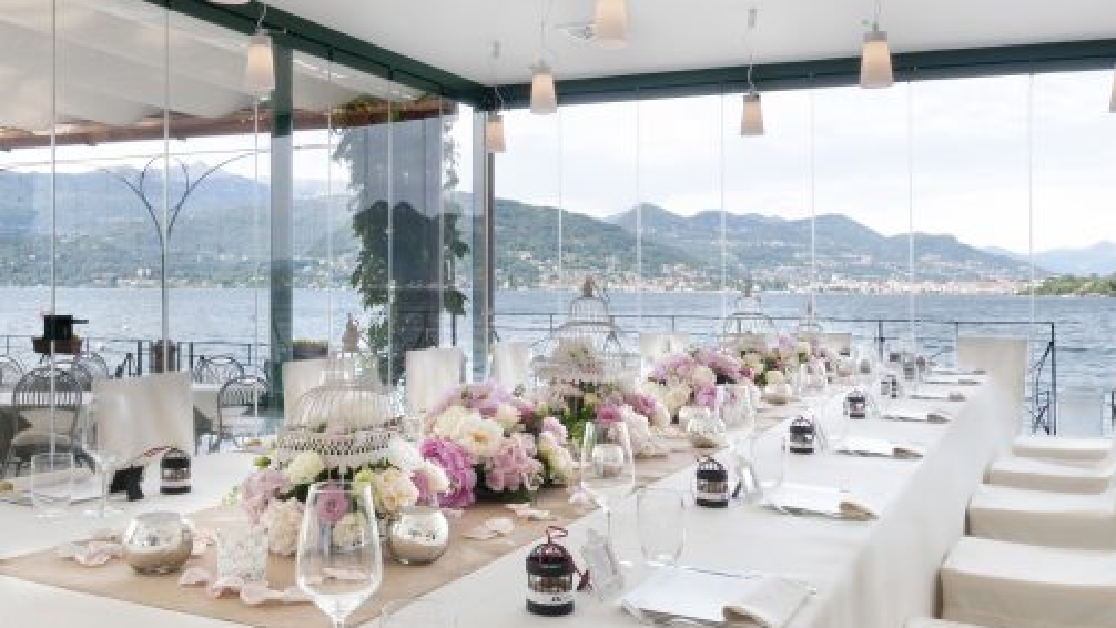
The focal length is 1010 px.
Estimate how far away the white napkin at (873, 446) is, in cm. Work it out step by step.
Opposite edges: (836, 445), (923, 452)
Physical size ≈ 26.0 cm
Size in pixels = sqrt((923 - 836)^2 + (452 - 445)^2) = 87 px
Distance = focal length * physical size / size in pixels = 1010 * 26.0 / 87 = 301.8 cm
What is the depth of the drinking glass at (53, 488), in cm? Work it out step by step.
Opposite edges: (50, 450), (50, 517)
Physical size ≈ 12.6 cm
Size in pixels = 517 - 450 = 67 px
Distance = focal length * physical size / size in pixels = 1010 * 12.6 / 67 = 189.9 cm
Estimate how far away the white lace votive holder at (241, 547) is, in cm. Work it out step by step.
Opposite edges: (243, 519), (243, 582)
Physical size ≈ 9.9 cm
Size in pixels = 582 - 519 = 63 px
Distance = focal length * physical size / size in pixels = 1010 * 9.9 / 63 = 158.7 cm
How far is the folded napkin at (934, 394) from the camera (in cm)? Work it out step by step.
Opposite edges: (908, 395), (966, 395)
Physical size ≈ 26.4 cm
Size in pixels = 966 - 908 = 58 px
Distance = focal length * physical size / size in pixels = 1010 * 26.4 / 58 = 459.7 cm
